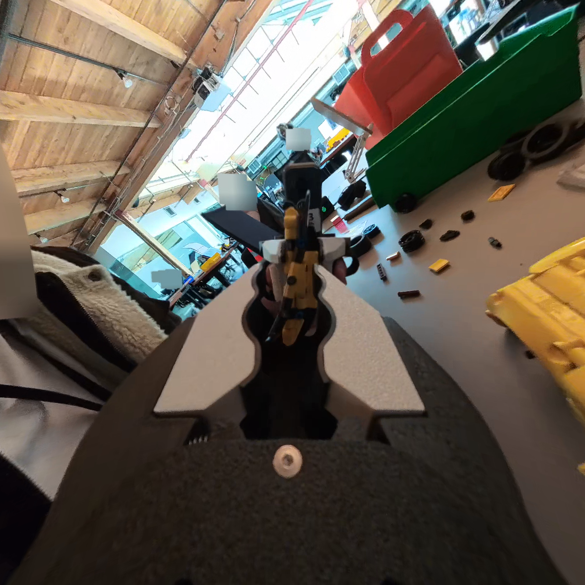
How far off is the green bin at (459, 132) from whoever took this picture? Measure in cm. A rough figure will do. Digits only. 37
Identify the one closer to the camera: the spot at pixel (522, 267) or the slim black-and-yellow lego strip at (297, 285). slim black-and-yellow lego strip at (297, 285)
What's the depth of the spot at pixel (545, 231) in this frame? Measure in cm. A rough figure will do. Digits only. 22
